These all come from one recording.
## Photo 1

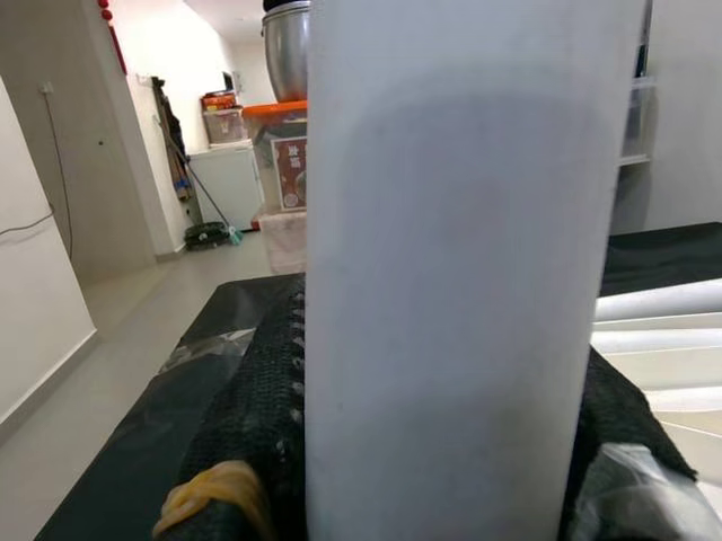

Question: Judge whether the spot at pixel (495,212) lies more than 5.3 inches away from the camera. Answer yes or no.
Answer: no

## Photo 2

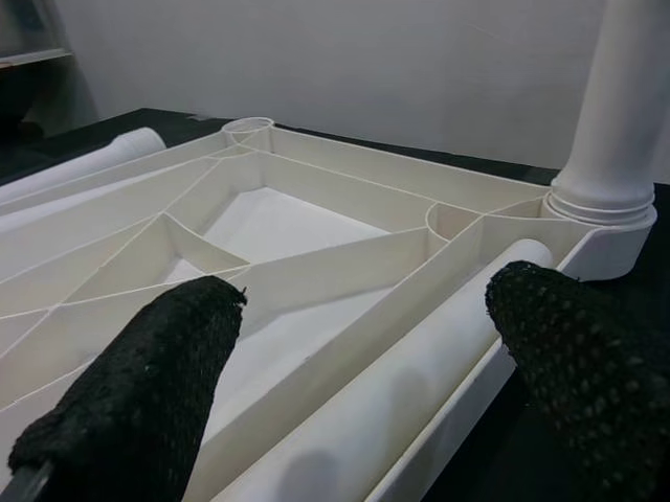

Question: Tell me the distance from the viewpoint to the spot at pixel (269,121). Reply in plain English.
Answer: That's 16.9 inches.

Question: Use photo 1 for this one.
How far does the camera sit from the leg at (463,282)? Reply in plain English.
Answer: Depth: 2.2 inches.

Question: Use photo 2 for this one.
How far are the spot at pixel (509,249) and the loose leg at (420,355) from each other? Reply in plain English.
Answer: Just about 3.7 inches.

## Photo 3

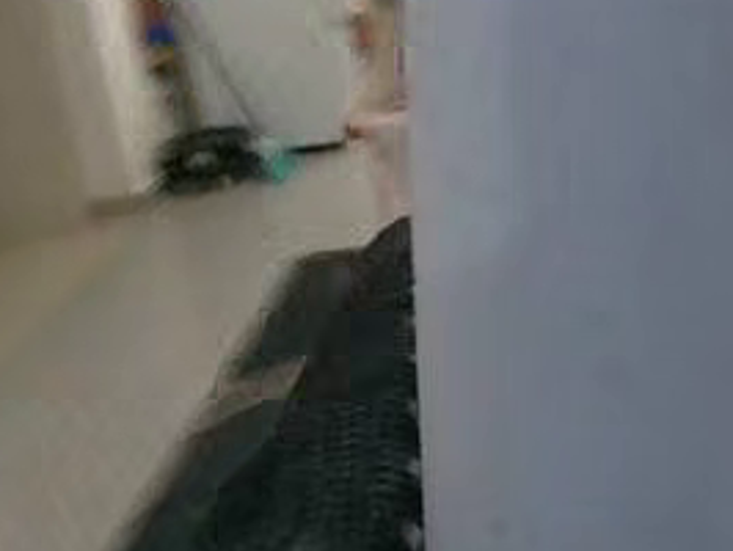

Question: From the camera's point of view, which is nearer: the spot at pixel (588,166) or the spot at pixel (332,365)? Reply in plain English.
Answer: Looks like the spot at pixel (588,166).

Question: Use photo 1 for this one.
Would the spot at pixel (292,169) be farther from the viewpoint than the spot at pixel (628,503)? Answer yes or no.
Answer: yes

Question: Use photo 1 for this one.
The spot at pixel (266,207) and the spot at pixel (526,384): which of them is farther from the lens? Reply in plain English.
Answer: That would be the spot at pixel (266,207).

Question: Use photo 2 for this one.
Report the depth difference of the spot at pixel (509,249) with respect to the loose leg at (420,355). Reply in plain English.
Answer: 2.5 inches more distance.

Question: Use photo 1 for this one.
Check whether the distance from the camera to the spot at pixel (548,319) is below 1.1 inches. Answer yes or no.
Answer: no

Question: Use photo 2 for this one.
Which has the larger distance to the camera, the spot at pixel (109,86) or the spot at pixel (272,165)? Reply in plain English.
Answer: The more distant is the spot at pixel (109,86).

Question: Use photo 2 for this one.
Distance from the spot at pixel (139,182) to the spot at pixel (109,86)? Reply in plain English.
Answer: About 22.6 inches.

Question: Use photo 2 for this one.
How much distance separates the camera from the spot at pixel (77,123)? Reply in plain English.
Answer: Its depth is about 34.4 inches.

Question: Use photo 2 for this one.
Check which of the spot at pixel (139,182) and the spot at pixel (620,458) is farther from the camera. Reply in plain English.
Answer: The spot at pixel (139,182).

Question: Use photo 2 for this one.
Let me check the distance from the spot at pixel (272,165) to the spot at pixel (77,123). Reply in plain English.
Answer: It's about 28.2 inches.

